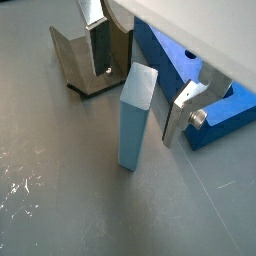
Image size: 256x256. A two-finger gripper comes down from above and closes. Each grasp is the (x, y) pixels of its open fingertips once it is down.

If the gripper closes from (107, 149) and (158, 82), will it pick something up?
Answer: Yes

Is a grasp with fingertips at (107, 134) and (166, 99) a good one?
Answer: Yes

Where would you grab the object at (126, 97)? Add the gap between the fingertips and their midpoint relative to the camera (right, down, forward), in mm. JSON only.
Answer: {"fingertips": [[115, 103], [159, 120]], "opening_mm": 49, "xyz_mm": [12, -13, 165]}

